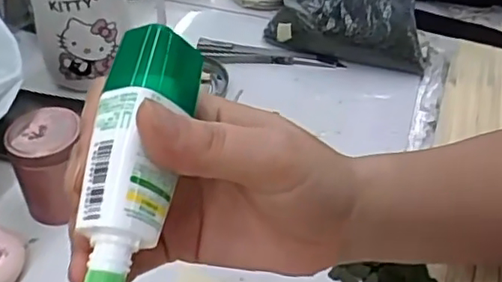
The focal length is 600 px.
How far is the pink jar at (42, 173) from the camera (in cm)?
39.0
